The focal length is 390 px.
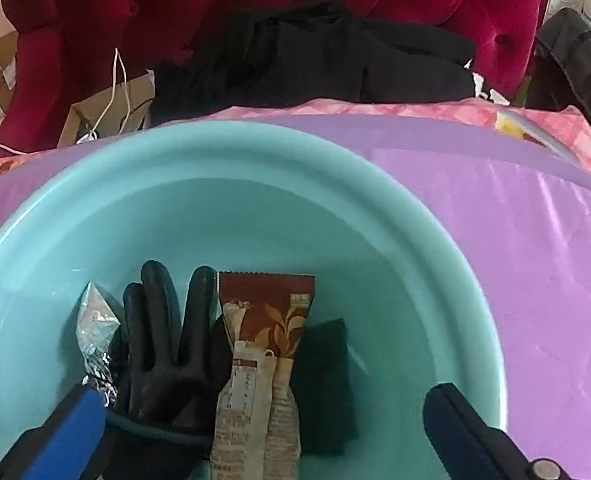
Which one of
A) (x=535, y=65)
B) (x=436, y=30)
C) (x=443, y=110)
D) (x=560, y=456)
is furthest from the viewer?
(x=535, y=65)

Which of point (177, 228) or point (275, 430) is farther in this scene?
point (177, 228)

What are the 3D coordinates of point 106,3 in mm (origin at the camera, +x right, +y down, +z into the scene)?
(-398, -534, 672)

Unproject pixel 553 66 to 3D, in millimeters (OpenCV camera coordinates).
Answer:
(718, -493, 830)

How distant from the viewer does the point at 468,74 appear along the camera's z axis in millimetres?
674

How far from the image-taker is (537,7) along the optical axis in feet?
2.161

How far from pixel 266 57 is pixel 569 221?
0.510 meters

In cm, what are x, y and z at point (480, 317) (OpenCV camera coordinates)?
(7.1, 2.8, 13.5)

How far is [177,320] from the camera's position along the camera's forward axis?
8.82 inches

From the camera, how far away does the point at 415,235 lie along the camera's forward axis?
159 millimetres

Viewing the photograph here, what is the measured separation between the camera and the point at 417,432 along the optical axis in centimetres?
15.4

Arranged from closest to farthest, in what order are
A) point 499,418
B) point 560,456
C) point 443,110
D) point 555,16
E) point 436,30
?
point 499,418 → point 560,456 → point 443,110 → point 436,30 → point 555,16

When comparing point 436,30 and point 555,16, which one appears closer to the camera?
point 436,30

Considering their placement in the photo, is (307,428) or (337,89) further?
(337,89)

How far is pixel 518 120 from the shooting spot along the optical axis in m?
0.328

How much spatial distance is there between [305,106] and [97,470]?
33.2 centimetres

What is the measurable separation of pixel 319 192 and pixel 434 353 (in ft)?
0.300

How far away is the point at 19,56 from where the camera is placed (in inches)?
27.87

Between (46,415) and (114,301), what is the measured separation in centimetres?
8.9

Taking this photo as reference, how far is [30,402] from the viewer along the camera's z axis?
18.1cm

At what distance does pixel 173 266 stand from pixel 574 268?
0.279m

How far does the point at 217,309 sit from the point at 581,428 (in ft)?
0.814

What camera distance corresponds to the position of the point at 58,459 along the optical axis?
7.1cm
